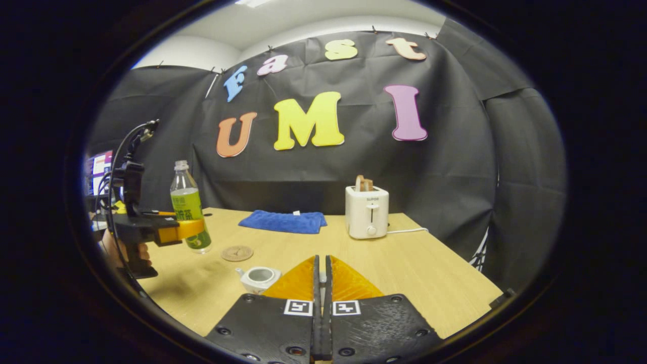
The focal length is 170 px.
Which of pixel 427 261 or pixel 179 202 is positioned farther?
pixel 427 261

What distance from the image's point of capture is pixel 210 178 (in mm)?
986

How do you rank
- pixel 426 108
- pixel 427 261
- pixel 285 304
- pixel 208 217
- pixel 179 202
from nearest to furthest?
pixel 285 304
pixel 179 202
pixel 427 261
pixel 426 108
pixel 208 217

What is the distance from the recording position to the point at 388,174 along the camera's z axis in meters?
0.685

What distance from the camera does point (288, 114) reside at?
773 mm

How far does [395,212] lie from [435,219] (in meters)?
0.208

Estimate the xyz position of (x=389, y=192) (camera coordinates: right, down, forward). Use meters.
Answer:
(0.311, -0.027, 0.717)

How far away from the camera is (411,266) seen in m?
0.312

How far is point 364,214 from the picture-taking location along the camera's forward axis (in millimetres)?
491

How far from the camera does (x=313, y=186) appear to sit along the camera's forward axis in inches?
31.27

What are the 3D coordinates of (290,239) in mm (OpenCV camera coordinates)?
(-100, 156, 527)

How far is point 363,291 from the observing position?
3.27 inches

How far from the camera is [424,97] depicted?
508mm

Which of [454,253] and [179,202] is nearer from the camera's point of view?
[179,202]

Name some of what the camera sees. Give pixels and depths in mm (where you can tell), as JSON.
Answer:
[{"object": "folded blue cloth", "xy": [283, 221], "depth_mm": 678}, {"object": "white teapot", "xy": [260, 277], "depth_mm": 239}, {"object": "bottle", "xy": [189, 207], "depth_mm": 216}, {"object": "round coaster", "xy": [237, 253], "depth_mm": 401}, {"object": "lid", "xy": [319, 277]}, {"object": "wooden table", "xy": [414, 273], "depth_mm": 282}]

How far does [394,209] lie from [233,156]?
0.990 meters

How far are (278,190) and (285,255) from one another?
0.504m

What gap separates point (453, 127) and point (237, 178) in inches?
46.99
